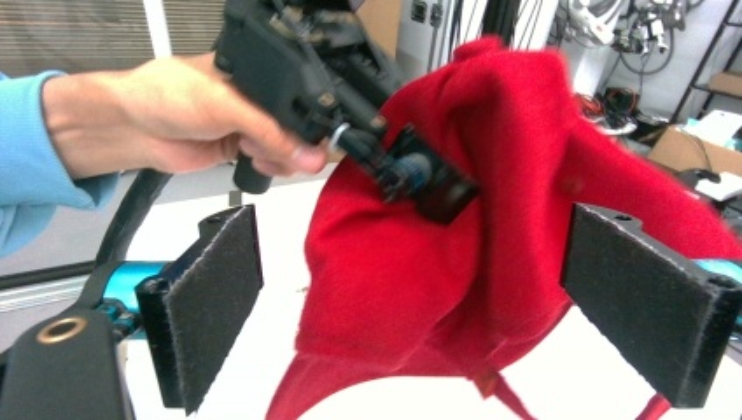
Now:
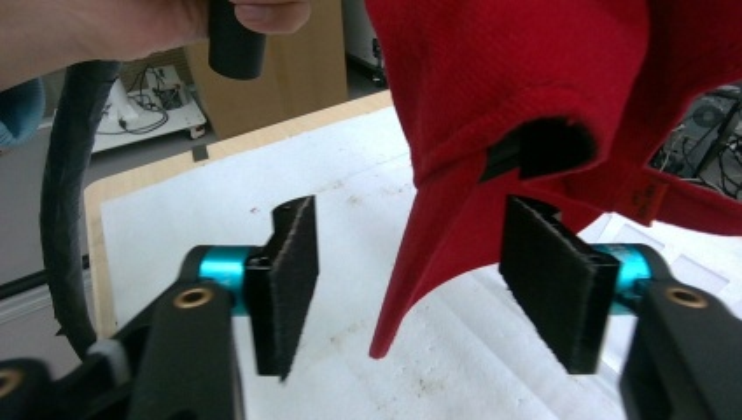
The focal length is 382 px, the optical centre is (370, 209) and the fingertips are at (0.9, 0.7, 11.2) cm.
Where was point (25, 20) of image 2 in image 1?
[118, 147]
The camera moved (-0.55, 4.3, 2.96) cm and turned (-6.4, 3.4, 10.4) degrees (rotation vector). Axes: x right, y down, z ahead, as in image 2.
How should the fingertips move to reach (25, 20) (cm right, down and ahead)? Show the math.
Match in image 1: (118, 147)
Lens distortion: small
Corrected for the turn = (118, 147) rotated by (6.4, -3.4, -10.4) degrees = (67, 151)
Parallax in y = 151 - 20 = 131 px
Pixels from centre = 151 - 209 = -58 px
Depth = (focal length × move down - pixels from centre × move ahead) / parallax = (382 × 4.3 - (-58) × 2.96) / 131 = (1642.6 - (-171.68)) / 131 = 1814.28 / 131 = 13.8 cm
Right of the camera ≈ -12.6 cm
Down from the camera ≈ -6.9 cm
Offset = (right, down, depth) - fingertips = (-12.6, -6.9, 13.8) - (0.9, 0.7, 11.2) = (-13.5, -7.6, 2.6) cm
Between the fingers? no
